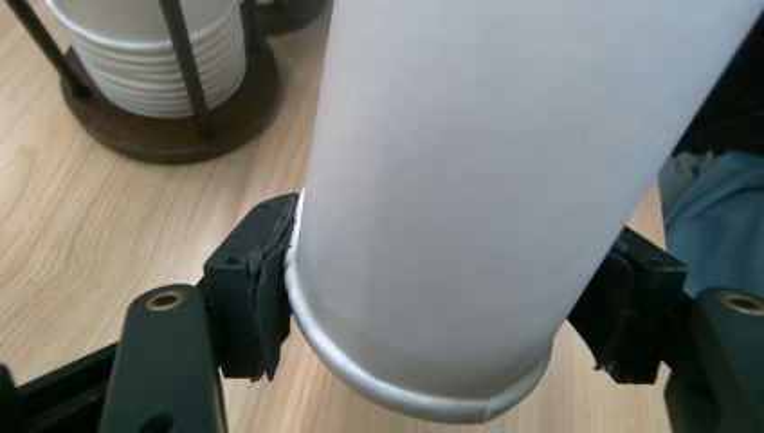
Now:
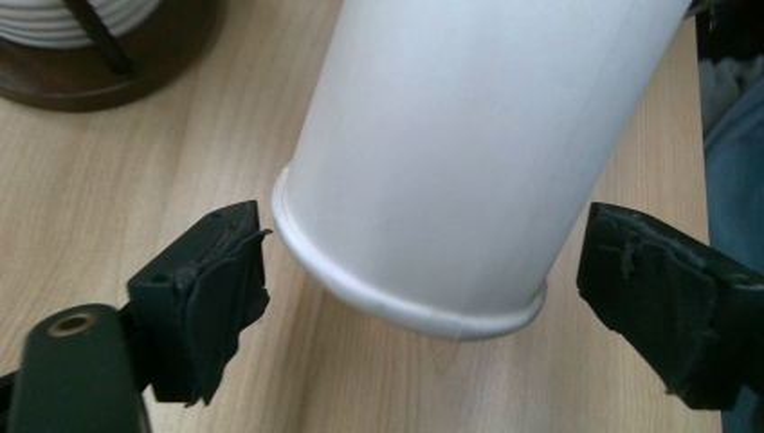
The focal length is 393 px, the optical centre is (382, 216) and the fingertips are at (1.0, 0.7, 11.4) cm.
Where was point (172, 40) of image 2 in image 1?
[245, 116]
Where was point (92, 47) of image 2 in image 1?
[190, 118]
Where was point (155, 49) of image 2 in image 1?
[232, 121]
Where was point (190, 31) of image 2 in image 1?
[258, 110]
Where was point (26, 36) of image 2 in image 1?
[144, 110]
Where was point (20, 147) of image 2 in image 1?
[121, 188]
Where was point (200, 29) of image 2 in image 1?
[266, 109]
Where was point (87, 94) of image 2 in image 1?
[177, 152]
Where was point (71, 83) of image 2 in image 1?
[167, 143]
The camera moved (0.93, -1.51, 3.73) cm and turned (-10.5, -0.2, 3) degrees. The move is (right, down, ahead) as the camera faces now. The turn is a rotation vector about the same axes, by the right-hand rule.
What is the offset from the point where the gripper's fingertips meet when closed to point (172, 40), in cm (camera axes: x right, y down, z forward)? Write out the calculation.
Match in image 1: (245, 116)
Lens distortion: small
With the camera's turn undone = (245, 116) rotated by (10.5, 0.2, -3) degrees = (230, 43)
Shift in x = 230 - 172 = 58 px
Pixels from centre = 230 - 382 = -152 px
Depth = (focal length * move right - pixels from centre * move ahead) / shift = (393 * 0.93 - (-152) * 3.73) / 58 = (365.49 - (-566.96)) / 58 = 932.45 / 58 = 16.1 cm
Right of the camera = (x - centre x) * depth / focal length = (172 - 382) * 16.1 / 393 = -8.6 cm
Down from the camera = (y - centre y) * depth / focal length = (40 - 216) * 16.1 / 393 = -7.2 cm
From the fingertips = (right, down, depth) - fingertips = (-8.6, -7.2, 16.1) - (1.0, 0.7, 11.4) = (-9.6, -7.9, 4.7) cm
Between the fingers? no
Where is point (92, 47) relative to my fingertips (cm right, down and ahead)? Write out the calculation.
Match in image 1: (190, 118)
Lens distortion: small
With the camera's turn undone = (190, 118) rotated by (10.5, 0.2, -3) degrees = (172, 48)
Shift in x = 172 - 92 = 80 px
Pixels from centre = 172 - 382 = -210 px
Depth = (focal length * move right - pixels from centre * move ahead) / shift = (393 * 0.93 - (-210) * 3.73) / 80 = (365.49 - (-783.3)) / 80 = 1148.79 / 80 = 14.4 cm
Right of the camera = (x - centre x) * depth / focal length = (92 - 382) * 14.4 / 393 = -10.6 cm
Down from the camera = (y - centre y) * depth / focal length = (47 - 216) * 14.4 / 393 = -6.2 cm
From the fingertips = (right, down, depth) - fingertips = (-10.6, -6.2, 14.4) - (1.0, 0.7, 11.4) = (-11.6, -6.9, 3.0) cm
Between the fingers? no
